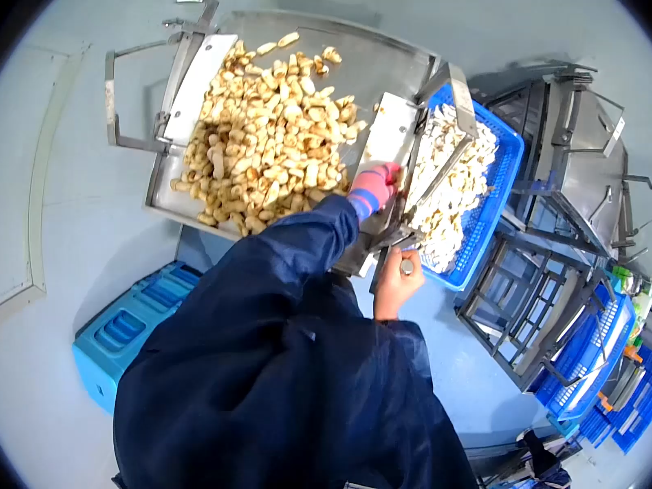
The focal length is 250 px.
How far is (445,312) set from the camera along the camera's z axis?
1362 mm

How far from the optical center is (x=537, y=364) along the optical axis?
63.9 centimetres

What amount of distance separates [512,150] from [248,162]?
0.860 m

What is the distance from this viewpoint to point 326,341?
0.213 metres

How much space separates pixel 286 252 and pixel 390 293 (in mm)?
161

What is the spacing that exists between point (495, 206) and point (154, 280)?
1444 mm

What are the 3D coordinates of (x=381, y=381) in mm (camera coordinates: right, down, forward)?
(52, 128, 206)

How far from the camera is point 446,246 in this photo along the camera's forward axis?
750mm

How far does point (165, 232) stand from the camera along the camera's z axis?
110.2 centimetres

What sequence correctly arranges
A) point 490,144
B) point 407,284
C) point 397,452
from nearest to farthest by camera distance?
point 397,452
point 407,284
point 490,144

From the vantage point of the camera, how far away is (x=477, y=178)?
69.5 centimetres

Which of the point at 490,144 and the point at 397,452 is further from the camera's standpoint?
the point at 490,144

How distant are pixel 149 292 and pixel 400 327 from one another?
3.373 feet

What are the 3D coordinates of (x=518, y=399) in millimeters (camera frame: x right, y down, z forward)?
(1848, 1466, 1517)

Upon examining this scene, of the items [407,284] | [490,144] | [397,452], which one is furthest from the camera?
[490,144]

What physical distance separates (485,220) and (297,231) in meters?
0.663

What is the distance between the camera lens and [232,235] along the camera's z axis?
0.517 meters

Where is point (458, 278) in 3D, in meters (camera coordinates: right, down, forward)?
(0.426, 0.106, 0.720)

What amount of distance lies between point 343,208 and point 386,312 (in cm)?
17.1

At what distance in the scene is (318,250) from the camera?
0.361 metres

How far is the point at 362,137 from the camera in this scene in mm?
501

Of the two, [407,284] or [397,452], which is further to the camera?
[407,284]
